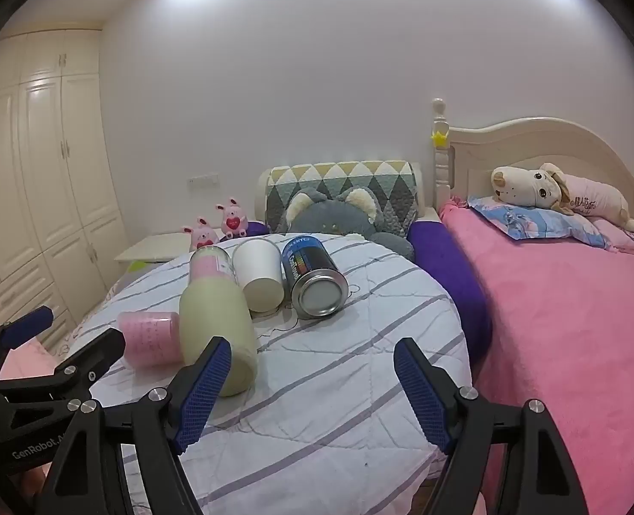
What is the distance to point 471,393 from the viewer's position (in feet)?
0.219

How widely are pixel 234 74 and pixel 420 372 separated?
4.910ft

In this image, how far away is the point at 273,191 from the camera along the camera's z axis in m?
1.157

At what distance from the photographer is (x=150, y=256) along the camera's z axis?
1.292 m

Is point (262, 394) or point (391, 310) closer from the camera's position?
point (262, 394)

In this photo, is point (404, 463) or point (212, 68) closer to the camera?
point (404, 463)

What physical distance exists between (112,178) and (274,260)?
208.2 centimetres

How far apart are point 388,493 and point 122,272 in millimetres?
1868

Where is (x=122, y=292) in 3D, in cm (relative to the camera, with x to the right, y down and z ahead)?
(-37.2, 6.0, 40.2)

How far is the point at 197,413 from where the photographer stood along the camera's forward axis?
0.231 ft

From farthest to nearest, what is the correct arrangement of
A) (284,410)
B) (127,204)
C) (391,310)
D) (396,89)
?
(127,204) → (396,89) → (391,310) → (284,410)

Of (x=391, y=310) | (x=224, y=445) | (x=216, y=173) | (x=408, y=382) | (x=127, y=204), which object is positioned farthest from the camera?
(x=127, y=204)

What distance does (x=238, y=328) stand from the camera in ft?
0.689

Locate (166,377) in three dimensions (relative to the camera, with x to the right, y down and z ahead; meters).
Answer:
(-0.156, 0.121, 0.220)

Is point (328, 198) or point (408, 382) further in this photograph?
point (328, 198)

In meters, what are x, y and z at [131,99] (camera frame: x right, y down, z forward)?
(-1.270, -1.130, 1.241)

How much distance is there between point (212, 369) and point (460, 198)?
1287 mm

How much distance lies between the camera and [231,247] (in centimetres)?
52.8

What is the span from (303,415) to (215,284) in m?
0.150

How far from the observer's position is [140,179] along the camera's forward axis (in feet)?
4.960

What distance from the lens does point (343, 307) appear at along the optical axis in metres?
0.307

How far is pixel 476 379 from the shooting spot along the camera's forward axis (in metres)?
0.529

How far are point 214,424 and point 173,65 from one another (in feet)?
5.850
